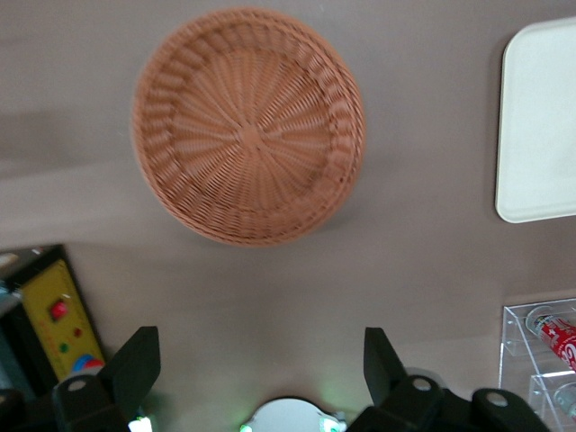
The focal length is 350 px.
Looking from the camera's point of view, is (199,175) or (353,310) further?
(353,310)

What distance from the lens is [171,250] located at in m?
0.55

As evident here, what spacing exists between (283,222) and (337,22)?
270mm

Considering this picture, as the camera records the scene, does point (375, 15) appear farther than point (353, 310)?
No

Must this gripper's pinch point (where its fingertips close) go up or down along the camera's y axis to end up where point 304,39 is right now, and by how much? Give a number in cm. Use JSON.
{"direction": "up", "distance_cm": 26.4}

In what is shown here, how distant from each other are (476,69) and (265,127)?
11.46 inches

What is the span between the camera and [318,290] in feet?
1.88

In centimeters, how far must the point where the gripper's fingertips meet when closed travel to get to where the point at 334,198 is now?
31.7

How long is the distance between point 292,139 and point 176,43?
18.4 centimetres

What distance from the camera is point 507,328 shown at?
0.59m

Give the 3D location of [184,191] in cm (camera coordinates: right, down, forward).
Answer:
(-15.0, -4.1, 49.0)

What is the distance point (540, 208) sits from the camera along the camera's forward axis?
522 mm

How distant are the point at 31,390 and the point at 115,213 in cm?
26.1

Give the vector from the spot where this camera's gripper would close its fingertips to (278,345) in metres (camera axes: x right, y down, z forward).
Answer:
(-0.009, 0.166, 0.448)

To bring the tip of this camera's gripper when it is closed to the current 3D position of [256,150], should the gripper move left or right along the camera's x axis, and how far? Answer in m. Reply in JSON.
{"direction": "left", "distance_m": 0.036}

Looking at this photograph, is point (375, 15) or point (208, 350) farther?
point (208, 350)

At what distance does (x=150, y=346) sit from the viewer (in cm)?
14.2

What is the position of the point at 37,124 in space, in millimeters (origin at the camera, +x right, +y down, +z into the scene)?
(-356, -135, 488)

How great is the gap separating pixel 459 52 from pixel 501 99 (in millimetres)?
88

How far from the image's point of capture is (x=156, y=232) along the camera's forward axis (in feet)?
1.78

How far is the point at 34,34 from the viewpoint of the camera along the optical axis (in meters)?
0.45

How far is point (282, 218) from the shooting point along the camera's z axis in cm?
49.7

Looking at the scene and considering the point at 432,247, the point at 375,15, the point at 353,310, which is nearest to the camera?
the point at 375,15

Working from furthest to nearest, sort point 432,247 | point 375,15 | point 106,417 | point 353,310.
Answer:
point 353,310 > point 432,247 > point 375,15 > point 106,417

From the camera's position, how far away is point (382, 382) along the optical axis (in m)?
0.12

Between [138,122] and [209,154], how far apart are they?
0.324ft

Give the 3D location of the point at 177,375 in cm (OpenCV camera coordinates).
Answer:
(-20.7, 28.4, 63.6)
